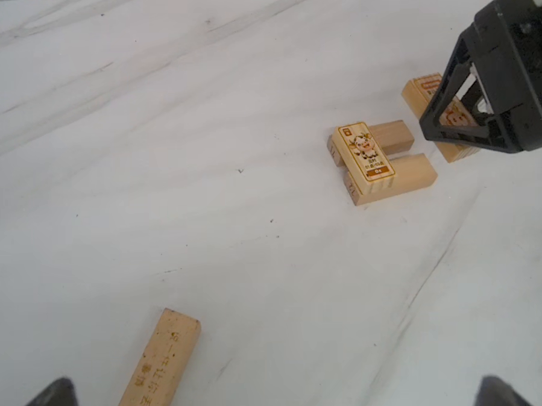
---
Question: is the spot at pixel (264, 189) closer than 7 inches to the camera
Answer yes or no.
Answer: No

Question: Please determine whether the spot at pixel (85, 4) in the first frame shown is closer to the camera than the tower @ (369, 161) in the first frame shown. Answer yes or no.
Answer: No

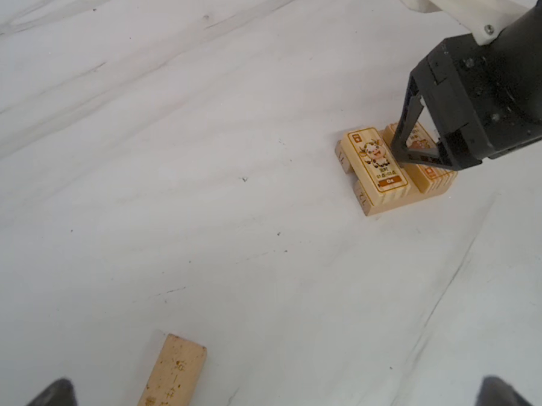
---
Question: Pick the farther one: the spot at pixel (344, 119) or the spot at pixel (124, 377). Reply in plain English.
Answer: As for the spot at pixel (344, 119) and the spot at pixel (124, 377), the farther away is the spot at pixel (344, 119).

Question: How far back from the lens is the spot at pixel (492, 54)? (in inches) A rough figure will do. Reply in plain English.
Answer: The estimated depth of the spot at pixel (492, 54) from the camera is 9 inches.

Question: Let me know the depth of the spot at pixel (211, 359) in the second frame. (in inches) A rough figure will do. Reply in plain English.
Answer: The distance between the lens and the spot at pixel (211, 359) in the second frame is 10 inches.

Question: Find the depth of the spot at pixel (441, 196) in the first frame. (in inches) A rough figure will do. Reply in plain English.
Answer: Relative to the camera, the spot at pixel (441, 196) in the first frame sits at a depth of 14 inches.

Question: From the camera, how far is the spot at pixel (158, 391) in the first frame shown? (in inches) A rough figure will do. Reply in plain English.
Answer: The camera's distance to the spot at pixel (158, 391) in the first frame shown comes out to 10 inches.

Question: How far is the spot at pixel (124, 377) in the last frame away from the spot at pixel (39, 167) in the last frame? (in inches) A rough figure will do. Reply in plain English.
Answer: The distance from the spot at pixel (124, 377) in the last frame to the spot at pixel (39, 167) in the last frame is 7 inches.

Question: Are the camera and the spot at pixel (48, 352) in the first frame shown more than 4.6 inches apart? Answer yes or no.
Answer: Yes

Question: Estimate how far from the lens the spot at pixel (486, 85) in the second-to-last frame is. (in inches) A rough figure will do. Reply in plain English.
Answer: The z-distance from the camera to the spot at pixel (486, 85) in the second-to-last frame is 8 inches.

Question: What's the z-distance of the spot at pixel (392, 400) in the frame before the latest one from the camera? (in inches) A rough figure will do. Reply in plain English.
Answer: The range from the camera to the spot at pixel (392, 400) in the frame before the latest one is 10 inches.

